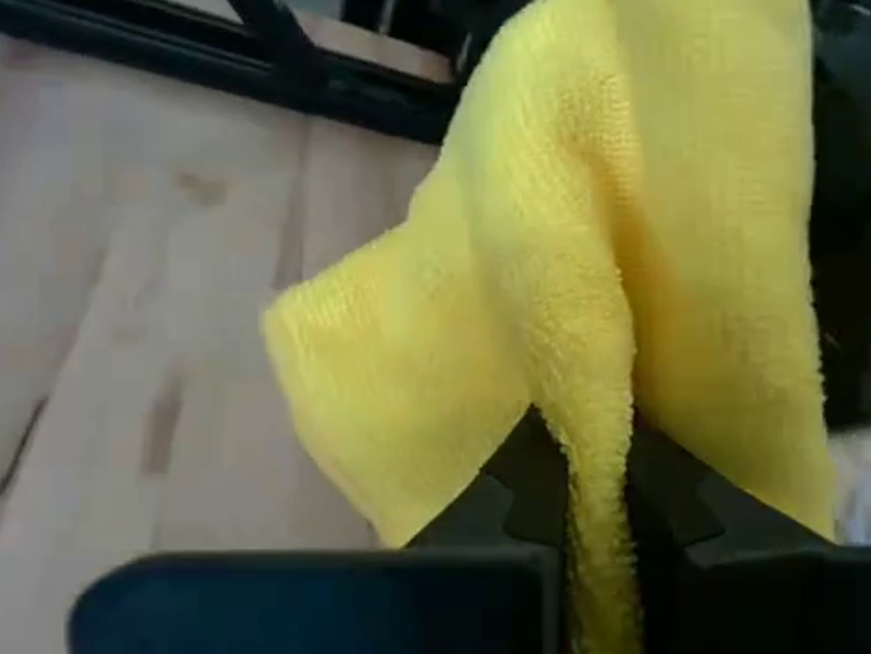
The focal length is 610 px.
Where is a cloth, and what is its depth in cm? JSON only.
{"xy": [621, 260], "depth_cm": 9.9}
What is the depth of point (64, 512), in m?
0.20
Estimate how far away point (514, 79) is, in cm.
10.4
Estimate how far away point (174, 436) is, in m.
0.24
